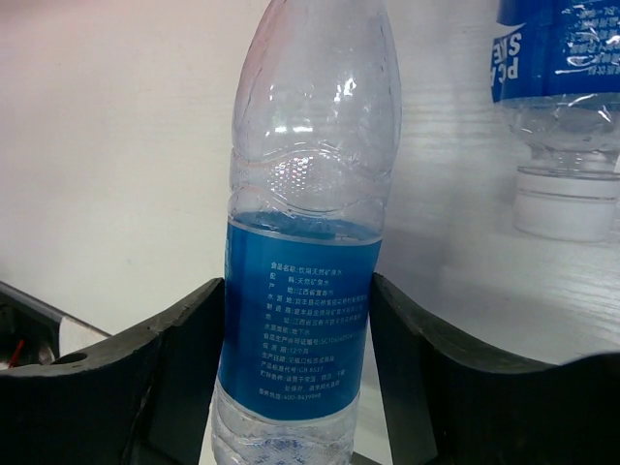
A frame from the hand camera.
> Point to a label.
(296, 330)
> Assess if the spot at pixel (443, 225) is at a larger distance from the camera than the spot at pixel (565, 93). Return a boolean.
true
